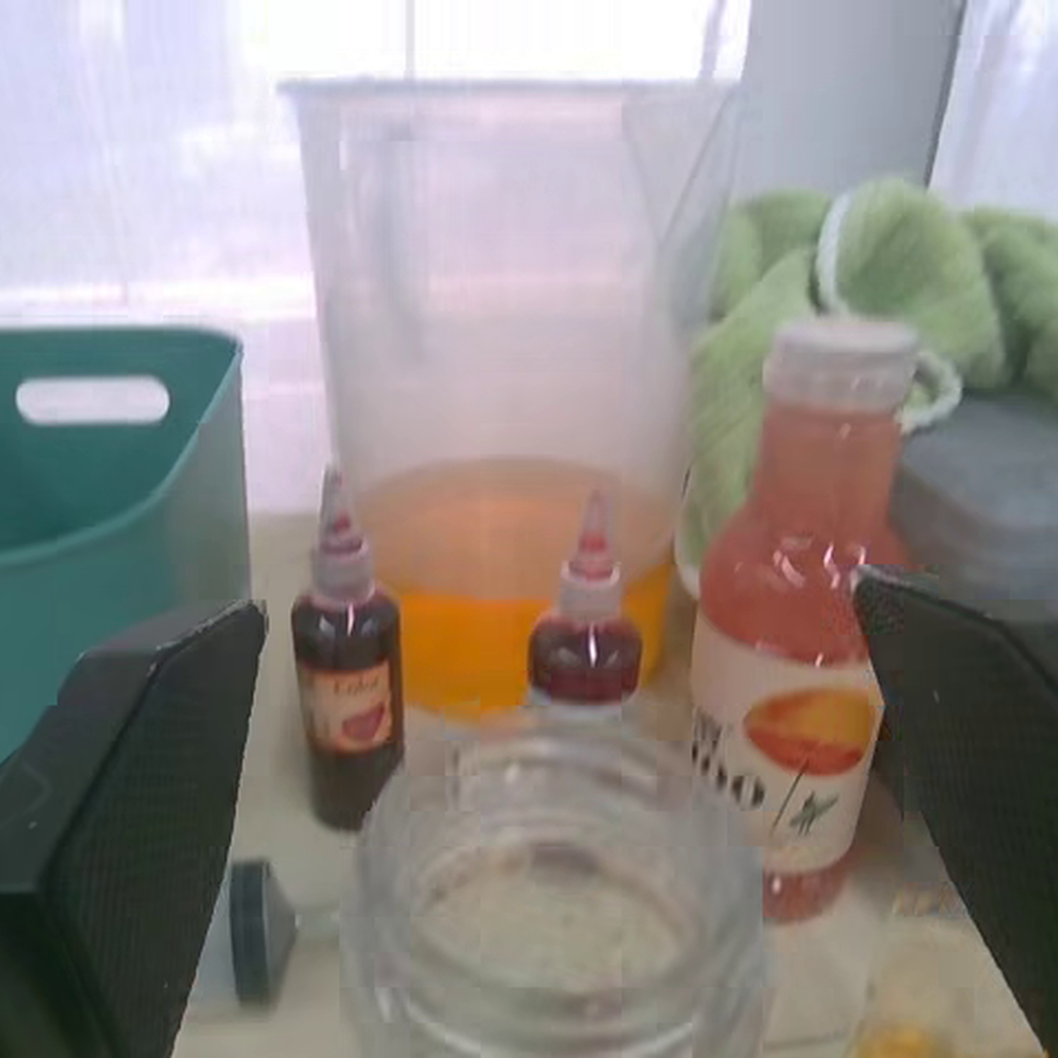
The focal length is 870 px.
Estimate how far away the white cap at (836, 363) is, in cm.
23.8
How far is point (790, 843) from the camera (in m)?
0.276
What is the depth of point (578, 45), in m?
0.560
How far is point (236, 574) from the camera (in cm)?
37.2
